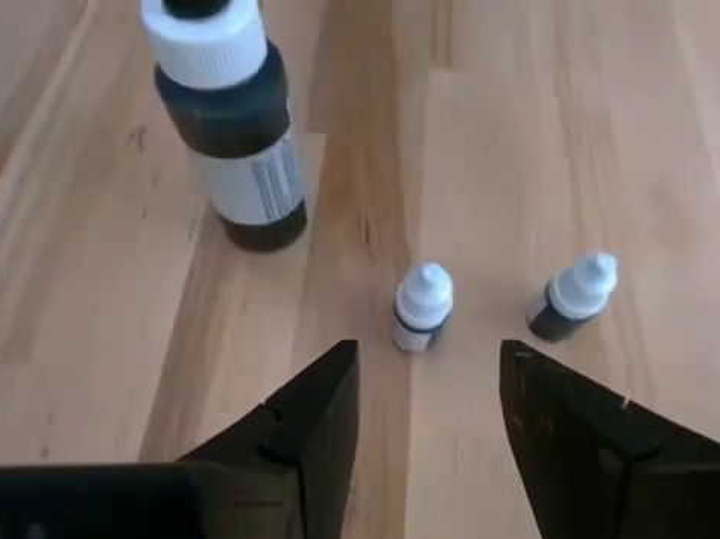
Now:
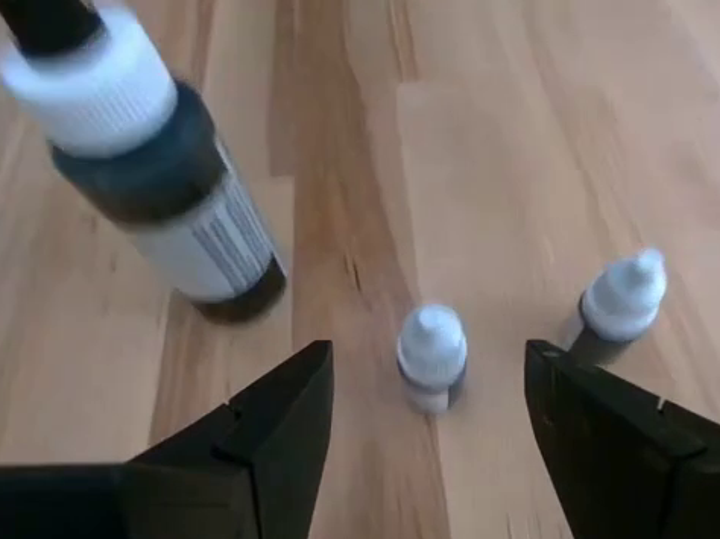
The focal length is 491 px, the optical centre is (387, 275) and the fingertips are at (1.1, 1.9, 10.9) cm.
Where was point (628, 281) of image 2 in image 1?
[588, 273]
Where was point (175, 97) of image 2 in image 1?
[265, 58]
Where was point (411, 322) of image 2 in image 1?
[413, 274]
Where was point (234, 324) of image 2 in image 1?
[257, 252]
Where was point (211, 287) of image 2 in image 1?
[252, 218]
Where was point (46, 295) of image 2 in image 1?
[92, 195]
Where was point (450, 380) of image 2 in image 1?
[433, 325]
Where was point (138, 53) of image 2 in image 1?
[250, 19]
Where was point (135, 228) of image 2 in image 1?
[209, 157]
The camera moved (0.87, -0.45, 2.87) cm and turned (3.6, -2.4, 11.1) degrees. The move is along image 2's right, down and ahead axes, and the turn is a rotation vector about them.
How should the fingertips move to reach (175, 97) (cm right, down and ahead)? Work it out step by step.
Match in image 1: (265, 58)
Lens distortion: small
Corrected for the turn = (265, 58) rotated by (-3.6, 2.4, -11.1) degrees = (254, 120)
Shift in x = 254 - 175 = 79 px
Pixels from centre = 254 - 387 = -133 px
Depth = (focal length * move right - pixels from centre * move ahead) / shift = (491 * 0.87 - (-133) * 2.87) / 79 = (427.17 - (-381.71)) / 79 = 808.88 / 79 = 10.2 cm
Right of the camera = (x - centre x) * depth / focal length = (175 - 387) * 10.2 / 491 = -4.4 cm
Down from the camera = (y - centre y) * depth / focal length = (97 - 275) * 10.2 / 491 = -3.7 cm
From the fingertips = (right, down, depth) - fingertips = (-4.4, -3.7, 10.2) - (1.1, 1.9, 10.9) = (-5.5, -5.6, -0.7) cm
Between the fingers? no
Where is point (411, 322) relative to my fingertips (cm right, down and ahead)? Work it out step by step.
Match in image 1: (413, 274)
Lens distortion: small
Corrected for the turn = (413, 274) rotated by (-3.6, 2.4, -11.1) degrees = (436, 298)
Shift in x = 436 - 411 = 25 px
Pixels from centre = 436 - 387 = 49 px
Depth = (focal length * move right - pixels from centre * move ahead) / shift = (491 * 0.87 - 49 * 2.87) / 25 = (427.17 - 140.63) / 25 = 286.54 / 25 = 11.5 cm
Right of the camera = (x - centre x) * depth / focal length = (411 - 387) * 11.5 / 491 = 0.6 cm
Down from the camera = (y - centre y) * depth / focal length = (322 - 275) * 11.5 / 491 = 1.1 cm
From the fingertips = (right, down, depth) - fingertips = (0.6, 1.1, 11.5) - (1.1, 1.9, 10.9) = (-0.5, -0.8, 0.6) cm
Between the fingers? maybe
